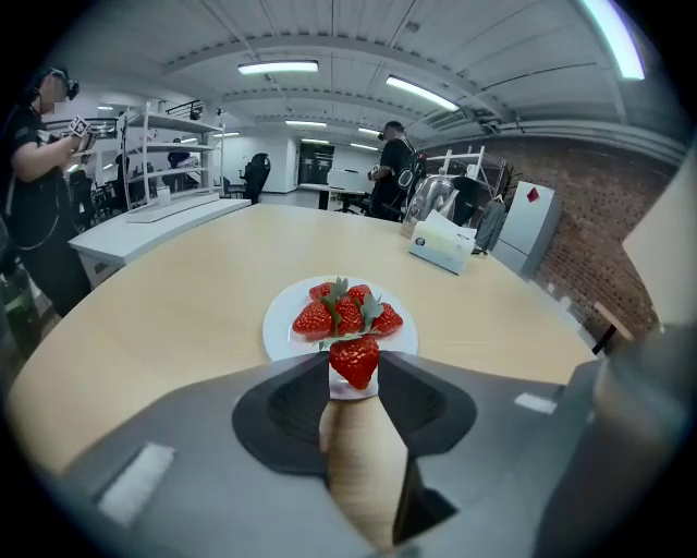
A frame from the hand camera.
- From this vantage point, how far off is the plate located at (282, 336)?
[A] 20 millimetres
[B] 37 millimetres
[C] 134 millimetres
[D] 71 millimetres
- C
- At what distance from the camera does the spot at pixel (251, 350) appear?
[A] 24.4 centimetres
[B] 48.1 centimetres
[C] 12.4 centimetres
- C
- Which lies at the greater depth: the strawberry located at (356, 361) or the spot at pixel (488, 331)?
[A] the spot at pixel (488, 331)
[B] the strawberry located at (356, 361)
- A
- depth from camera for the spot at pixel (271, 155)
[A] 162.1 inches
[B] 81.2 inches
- A
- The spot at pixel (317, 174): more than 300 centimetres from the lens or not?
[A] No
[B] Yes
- B
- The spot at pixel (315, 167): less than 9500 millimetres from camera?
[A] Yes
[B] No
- A
